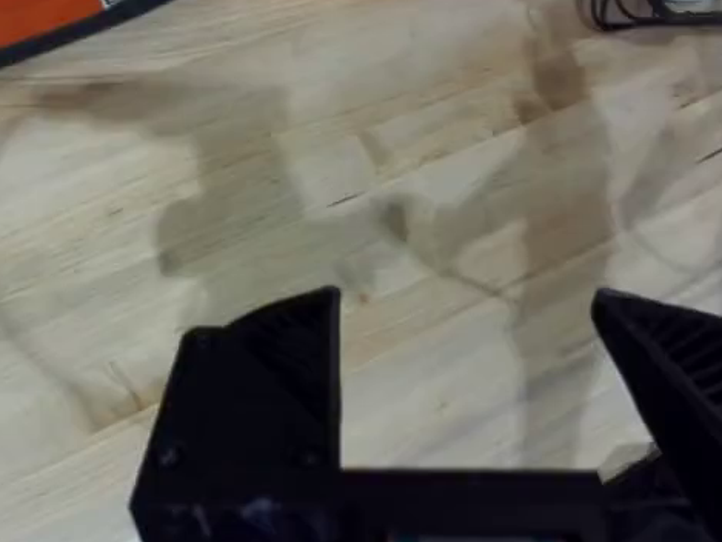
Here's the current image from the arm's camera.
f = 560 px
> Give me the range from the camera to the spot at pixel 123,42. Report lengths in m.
Its depth is about 0.395 m.
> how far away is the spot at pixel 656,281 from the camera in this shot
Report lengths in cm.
59.1 cm.
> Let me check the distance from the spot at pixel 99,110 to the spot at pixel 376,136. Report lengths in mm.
That's roughly 212 mm.
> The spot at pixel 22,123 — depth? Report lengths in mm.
Close to 378 mm.
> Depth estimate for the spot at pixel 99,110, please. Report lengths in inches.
It's about 15.5 in away.
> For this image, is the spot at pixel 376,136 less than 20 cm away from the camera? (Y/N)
N
